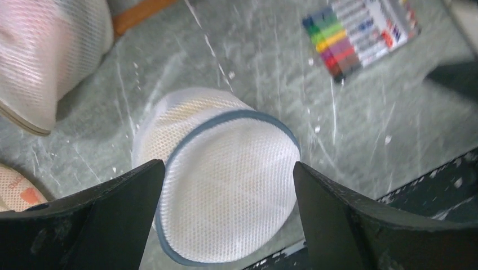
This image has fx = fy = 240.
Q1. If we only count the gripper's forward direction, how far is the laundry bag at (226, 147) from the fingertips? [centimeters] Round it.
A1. 6 centimeters

